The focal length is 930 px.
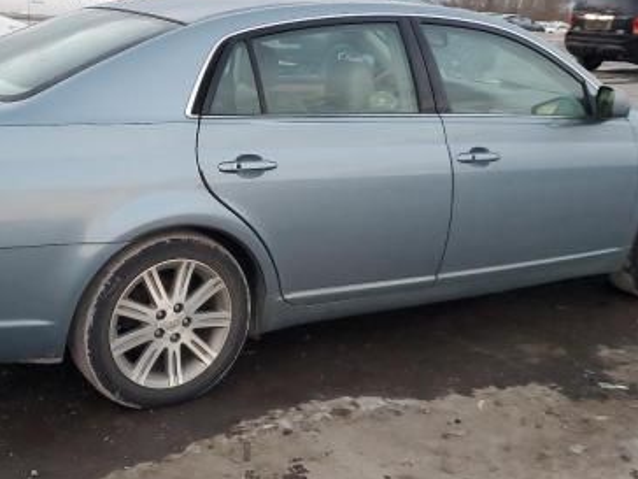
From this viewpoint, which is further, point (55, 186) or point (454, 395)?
point (454, 395)

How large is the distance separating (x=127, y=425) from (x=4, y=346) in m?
0.54

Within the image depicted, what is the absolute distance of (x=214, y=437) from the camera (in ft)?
11.0

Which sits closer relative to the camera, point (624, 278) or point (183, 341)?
point (183, 341)

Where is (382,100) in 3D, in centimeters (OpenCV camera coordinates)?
(27, -58, 395)

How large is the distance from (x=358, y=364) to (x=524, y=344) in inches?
34.5

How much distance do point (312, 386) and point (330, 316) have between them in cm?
31

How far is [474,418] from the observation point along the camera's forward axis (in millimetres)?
3661

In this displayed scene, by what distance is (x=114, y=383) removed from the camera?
3392mm

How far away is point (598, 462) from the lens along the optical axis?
3397 mm

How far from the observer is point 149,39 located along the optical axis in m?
3.50

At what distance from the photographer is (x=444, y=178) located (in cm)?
398

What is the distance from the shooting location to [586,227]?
457 centimetres

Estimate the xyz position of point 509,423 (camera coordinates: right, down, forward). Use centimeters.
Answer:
(72, 70, 364)

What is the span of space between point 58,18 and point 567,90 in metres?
2.41

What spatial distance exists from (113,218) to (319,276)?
945mm

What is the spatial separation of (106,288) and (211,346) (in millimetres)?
530

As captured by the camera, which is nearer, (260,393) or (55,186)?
(55,186)

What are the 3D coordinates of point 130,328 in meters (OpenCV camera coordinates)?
(-0.71, 0.34, 3.46)

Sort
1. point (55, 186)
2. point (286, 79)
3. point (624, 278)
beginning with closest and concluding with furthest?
point (55, 186), point (286, 79), point (624, 278)

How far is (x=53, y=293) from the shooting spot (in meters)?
3.16

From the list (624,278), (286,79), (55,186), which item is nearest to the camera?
(55,186)

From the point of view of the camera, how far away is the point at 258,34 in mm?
3661
